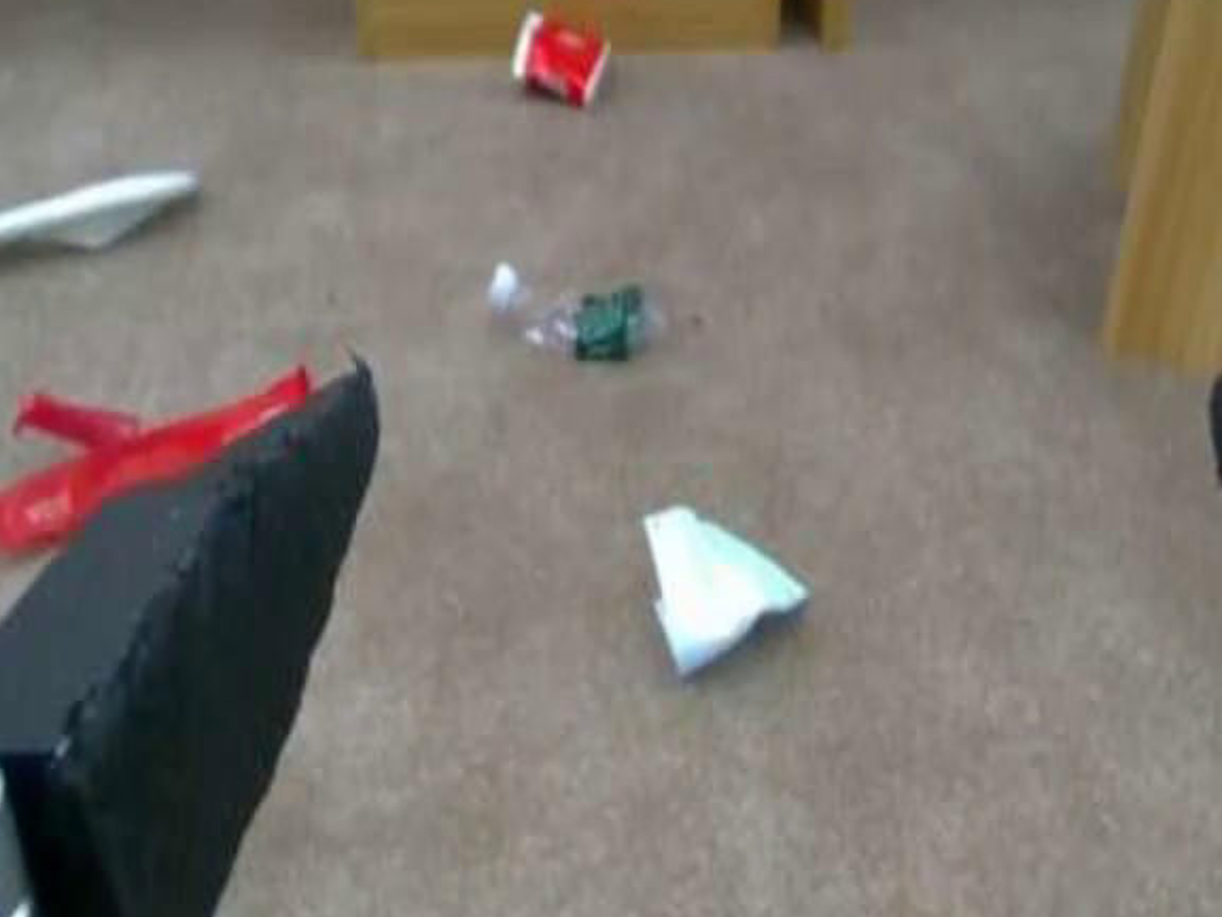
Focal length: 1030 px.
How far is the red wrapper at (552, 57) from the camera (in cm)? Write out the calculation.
True size ≈ 11.3 cm
Edge pixels: (519, 46), (603, 76)
Apparent size = sqrt((603 - 519)^2 + (76 - 46)^2) = 89 px
Distance = focal length * true size / apparent size = 1030 * 11.3 / 89 = 130.8 cm
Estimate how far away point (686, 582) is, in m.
0.701
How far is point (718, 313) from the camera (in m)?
1.009
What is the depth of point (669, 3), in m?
1.437
